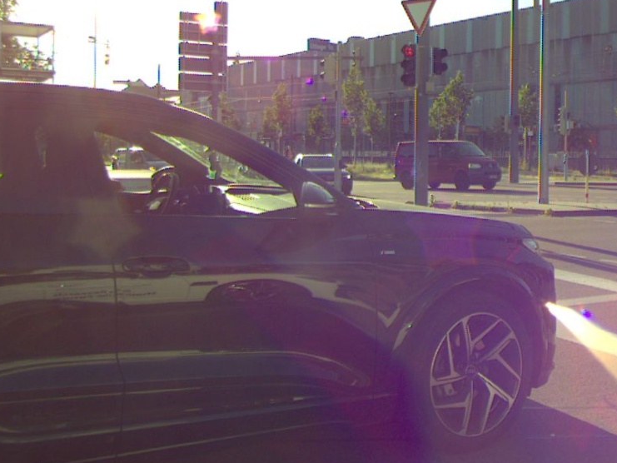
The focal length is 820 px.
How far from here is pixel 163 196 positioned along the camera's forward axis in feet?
16.0

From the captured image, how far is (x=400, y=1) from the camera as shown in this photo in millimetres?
15987

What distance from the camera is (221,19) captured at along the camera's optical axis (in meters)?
33.0

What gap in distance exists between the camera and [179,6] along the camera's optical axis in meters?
32.5

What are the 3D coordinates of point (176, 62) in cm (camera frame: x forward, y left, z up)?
(3256, 517, 647)

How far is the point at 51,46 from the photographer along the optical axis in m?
47.3

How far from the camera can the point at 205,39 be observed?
108 ft

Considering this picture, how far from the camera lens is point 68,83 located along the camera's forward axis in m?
3.33

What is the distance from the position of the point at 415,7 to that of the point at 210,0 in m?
18.8

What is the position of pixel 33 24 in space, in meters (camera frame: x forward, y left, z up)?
(50.34, 16.56, 12.10)

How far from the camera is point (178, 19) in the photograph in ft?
107

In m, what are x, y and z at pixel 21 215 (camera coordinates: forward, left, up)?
(3.13, 1.05, 0.07)

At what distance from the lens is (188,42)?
107 ft
